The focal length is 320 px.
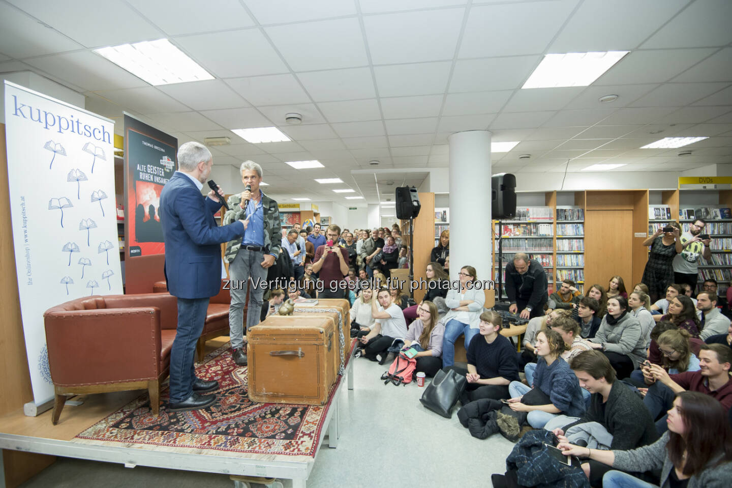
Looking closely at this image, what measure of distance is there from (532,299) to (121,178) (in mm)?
5727

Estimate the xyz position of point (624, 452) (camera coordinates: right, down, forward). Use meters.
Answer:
(1.41, 1.14, 1.77)

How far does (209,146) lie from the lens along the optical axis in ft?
18.7

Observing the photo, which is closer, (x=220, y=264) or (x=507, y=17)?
(x=220, y=264)

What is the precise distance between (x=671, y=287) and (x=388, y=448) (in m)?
4.14

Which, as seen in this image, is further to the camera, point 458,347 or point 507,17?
point 458,347

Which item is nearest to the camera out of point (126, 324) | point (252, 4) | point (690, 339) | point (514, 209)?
point (126, 324)

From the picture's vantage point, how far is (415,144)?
5.79 metres

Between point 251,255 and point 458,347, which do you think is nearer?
point 251,255

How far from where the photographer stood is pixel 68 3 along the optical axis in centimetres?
221

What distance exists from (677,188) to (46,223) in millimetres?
10233

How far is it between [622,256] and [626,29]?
20.2 ft

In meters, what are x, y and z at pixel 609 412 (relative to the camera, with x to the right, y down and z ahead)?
(1.45, 1.00, 1.93)

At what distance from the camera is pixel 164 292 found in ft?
9.68

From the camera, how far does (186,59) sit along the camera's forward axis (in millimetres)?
2947

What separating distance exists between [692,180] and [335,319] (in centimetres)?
873

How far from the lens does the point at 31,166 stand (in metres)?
2.12

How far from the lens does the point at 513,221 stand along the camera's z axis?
23.1 ft

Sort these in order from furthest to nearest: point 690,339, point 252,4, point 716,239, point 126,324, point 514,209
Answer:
1. point 716,239
2. point 514,209
3. point 690,339
4. point 252,4
5. point 126,324

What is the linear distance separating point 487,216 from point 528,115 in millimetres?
1479

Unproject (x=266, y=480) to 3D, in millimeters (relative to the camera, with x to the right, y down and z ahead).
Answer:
(-494, 1173, 1606)

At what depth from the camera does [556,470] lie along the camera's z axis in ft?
5.57

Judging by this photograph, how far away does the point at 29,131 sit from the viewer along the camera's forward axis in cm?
214
